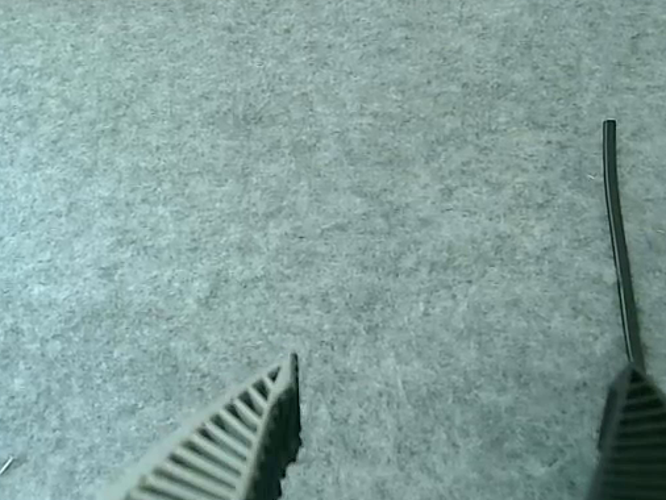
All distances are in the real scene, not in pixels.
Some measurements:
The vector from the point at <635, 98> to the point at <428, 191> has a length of 0.106m.
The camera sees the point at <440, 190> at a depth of 0.274m.
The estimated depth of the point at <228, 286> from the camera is 0.275m.
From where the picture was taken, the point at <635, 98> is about 0.274m away.
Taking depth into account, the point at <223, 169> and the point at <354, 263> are 0.092m apart.
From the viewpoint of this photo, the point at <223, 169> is 0.309m away.
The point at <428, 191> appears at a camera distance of 0.275m.
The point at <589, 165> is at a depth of 0.263m.
